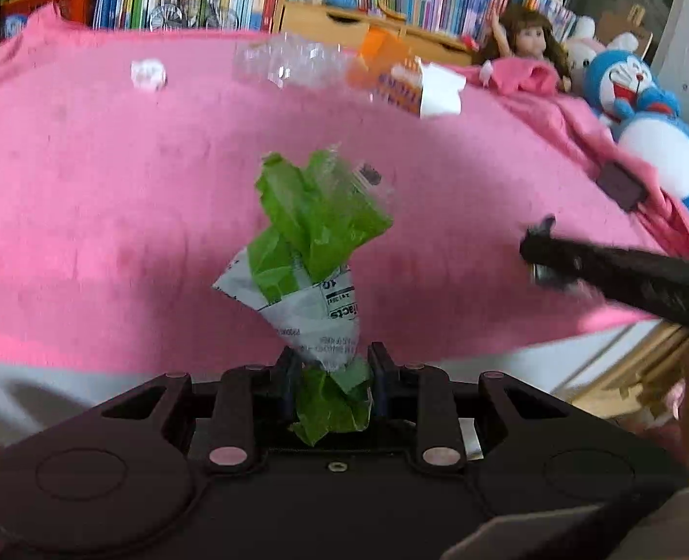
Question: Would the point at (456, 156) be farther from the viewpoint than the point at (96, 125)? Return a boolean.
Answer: True

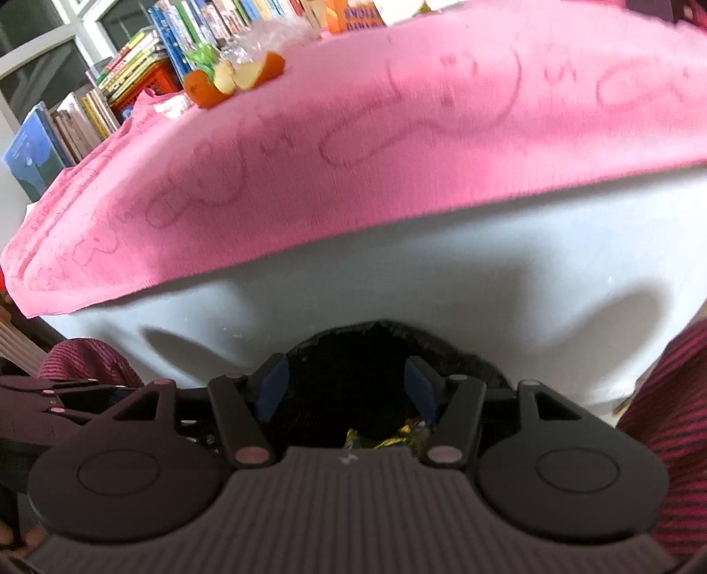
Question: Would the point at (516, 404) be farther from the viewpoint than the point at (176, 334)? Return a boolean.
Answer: False

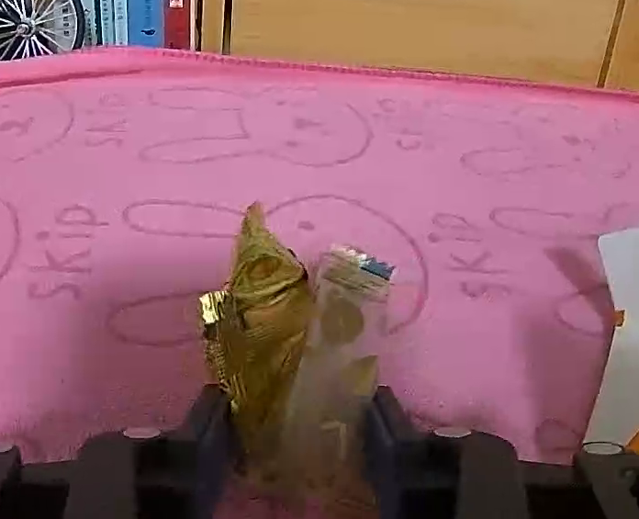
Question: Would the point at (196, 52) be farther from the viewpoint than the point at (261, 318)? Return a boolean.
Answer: True

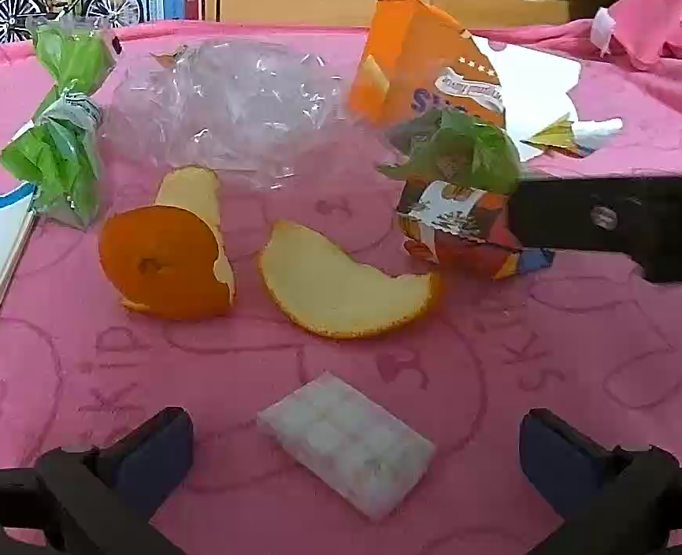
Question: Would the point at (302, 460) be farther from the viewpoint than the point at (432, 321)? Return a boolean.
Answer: False

